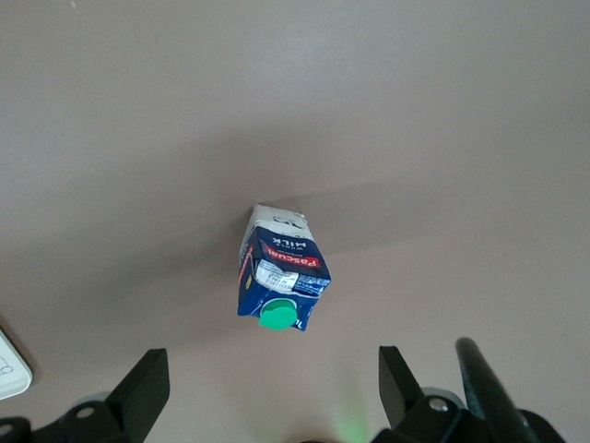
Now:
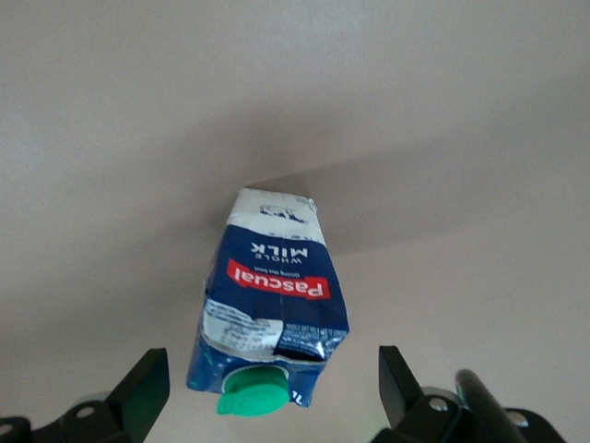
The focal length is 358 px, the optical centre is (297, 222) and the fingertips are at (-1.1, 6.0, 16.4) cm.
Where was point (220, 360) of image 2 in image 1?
[264, 293]
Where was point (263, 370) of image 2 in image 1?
[284, 301]
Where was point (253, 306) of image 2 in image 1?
[282, 266]
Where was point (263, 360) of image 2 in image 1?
[286, 293]
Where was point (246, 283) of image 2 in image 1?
[274, 256]
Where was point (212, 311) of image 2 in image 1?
[263, 265]
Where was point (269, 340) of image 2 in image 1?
[290, 283]
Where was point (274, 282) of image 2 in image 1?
[289, 258]
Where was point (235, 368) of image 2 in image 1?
[270, 299]
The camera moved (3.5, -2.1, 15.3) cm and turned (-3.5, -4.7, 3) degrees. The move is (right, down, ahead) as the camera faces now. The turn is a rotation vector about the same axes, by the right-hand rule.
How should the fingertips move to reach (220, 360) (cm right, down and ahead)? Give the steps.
In image 1: (264, 293)
Lens distortion: small
With the camera's turn undone = (264, 293) rotated by (3.5, 4.7, -3) degrees = (297, 271)
Disparity in y = 271 - 360 = -89 px
Pixels from centre = 271 - 222 = 49 px
Depth = (focal length × move down - pixels from centre × move ahead) / disparity = (358 × (-2.1) - 49 × 15.3) / (-89) = (-751.8 - 749.7) / (-89) = -1501.5 / (-89) = 16.9 cm
Right of the camera = (x - centre x) × depth / focal length = (220 - 297) × 16.9 / 358 = -3.6 cm
Down from the camera = (y - centre y) × depth / focal length = (360 - 222) × 16.9 / 358 = 6.5 cm
Offset = (right, down, depth) - fingertips = (-3.6, 6.5, 16.9) - (-1.1, 6.0, 16.4) = (-2.5, 0.5, 0.5) cm
Is that point where the fingertips would close? maybe
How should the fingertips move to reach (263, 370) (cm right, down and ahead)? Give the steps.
In image 1: (284, 301)
Lens distortion: small
With the camera's turn undone = (284, 301) rotated by (3.5, 4.7, -3) degrees = (317, 278)
Disparity in y = 278 - 370 = -92 px
Pixels from centre = 278 - 222 = 56 px
Depth = (focal length × move down - pixels from centre × move ahead) / disparity = (358 × (-2.1) - 56 × 15.3) / (-92) = (-751.8 - 856.8) / (-92) = -1608.6 / (-92) = 17.5 cm
Right of the camera = (x - centre x) × depth / focal length = (263 - 297) × 17.5 / 358 = -1.7 cm
Down from the camera = (y - centre y) × depth / focal length = (370 - 222) × 17.5 / 358 = 7.2 cm
Offset = (right, down, depth) - fingertips = (-1.7, 7.2, 17.5) - (-1.1, 6.0, 16.4) = (-0.6, 1.2, 1.1) cm
Is that point where the fingertips would close? maybe
